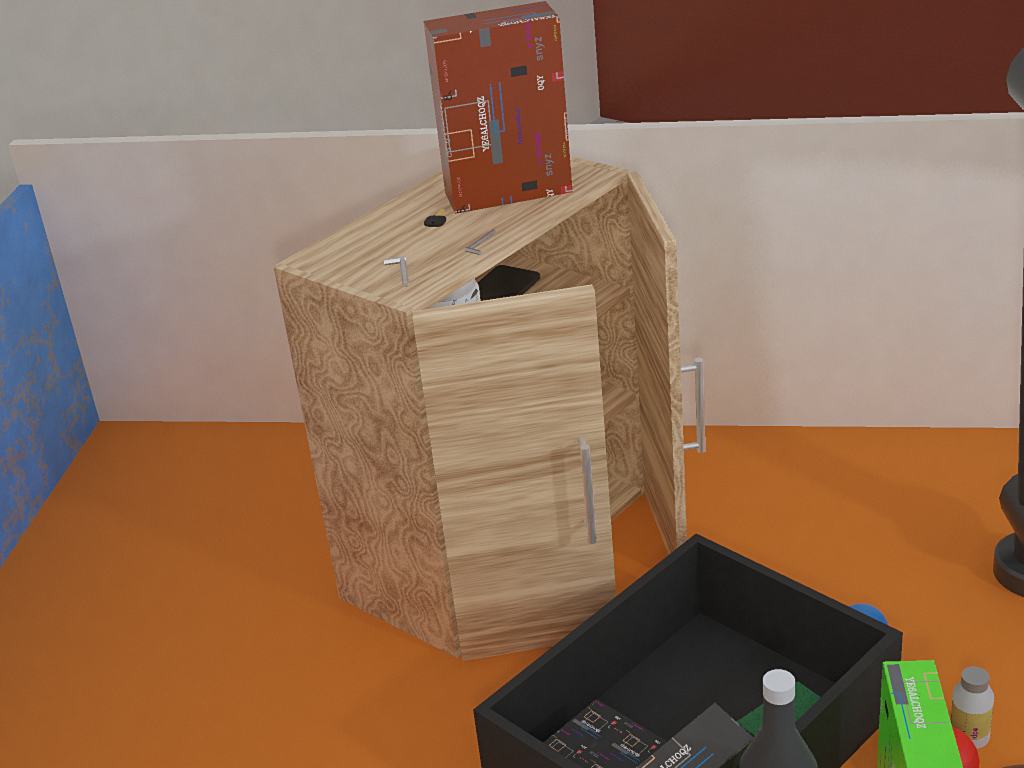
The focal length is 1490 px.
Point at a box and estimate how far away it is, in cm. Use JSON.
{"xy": [500, 105], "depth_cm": 178.9}
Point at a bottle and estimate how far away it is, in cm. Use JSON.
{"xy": [973, 705], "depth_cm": 167.7}
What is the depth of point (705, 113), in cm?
511.1
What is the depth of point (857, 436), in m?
2.250
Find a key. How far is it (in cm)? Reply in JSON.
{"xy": [435, 219], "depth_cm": 183.3}
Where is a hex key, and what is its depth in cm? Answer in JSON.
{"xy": [402, 268], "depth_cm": 172.3}
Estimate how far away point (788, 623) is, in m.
1.827
